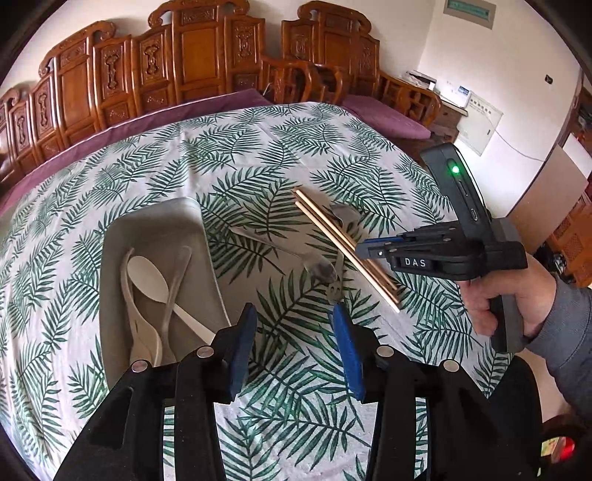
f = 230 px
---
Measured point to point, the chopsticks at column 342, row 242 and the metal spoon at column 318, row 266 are 4 centimeters apart.
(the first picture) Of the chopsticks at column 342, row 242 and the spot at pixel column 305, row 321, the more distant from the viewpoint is the chopsticks at column 342, row 242.
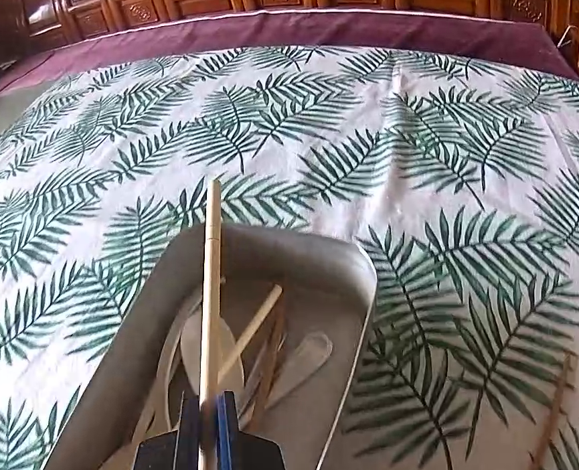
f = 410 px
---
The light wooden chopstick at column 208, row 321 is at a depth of 13 centimeters.
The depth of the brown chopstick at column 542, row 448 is 18 centimeters.
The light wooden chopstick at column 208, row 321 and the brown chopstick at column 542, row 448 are 20 centimeters apart.
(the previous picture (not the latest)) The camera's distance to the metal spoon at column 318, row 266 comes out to 26 centimeters.
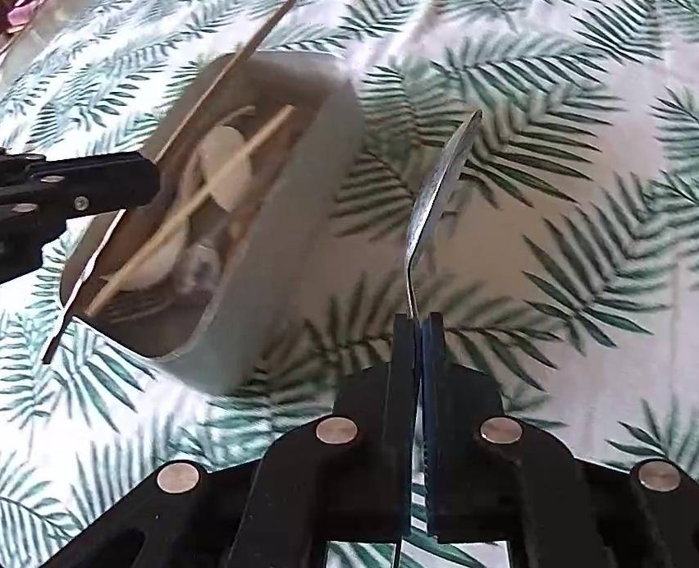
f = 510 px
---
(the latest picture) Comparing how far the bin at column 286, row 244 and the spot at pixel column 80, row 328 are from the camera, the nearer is the bin at column 286, row 244.
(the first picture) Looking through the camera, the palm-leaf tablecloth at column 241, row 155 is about 38 centimeters away.
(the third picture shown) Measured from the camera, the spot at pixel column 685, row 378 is 19 centimeters away.
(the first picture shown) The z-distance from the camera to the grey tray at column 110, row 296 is 17 centimeters.
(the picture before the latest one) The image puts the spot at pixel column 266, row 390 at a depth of 22 centimeters.
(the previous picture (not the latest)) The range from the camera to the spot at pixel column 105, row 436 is 18 centimeters.
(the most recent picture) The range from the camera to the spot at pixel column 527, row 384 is 22 centimeters.
